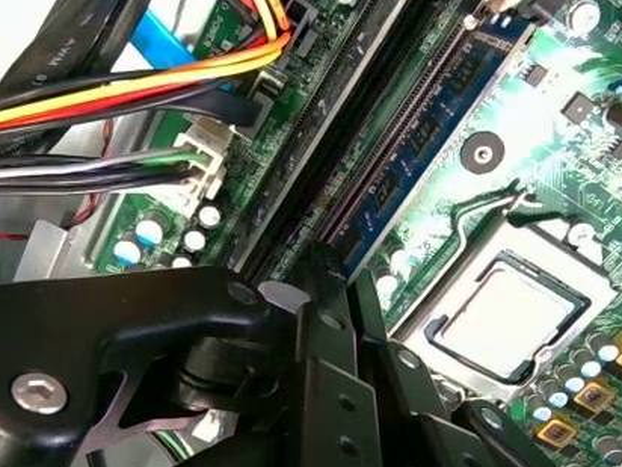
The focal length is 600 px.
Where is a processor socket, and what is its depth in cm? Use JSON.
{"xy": [518, 295], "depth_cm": 18.1}
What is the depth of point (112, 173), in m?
0.128
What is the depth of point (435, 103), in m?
0.153
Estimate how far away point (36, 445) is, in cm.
6.9
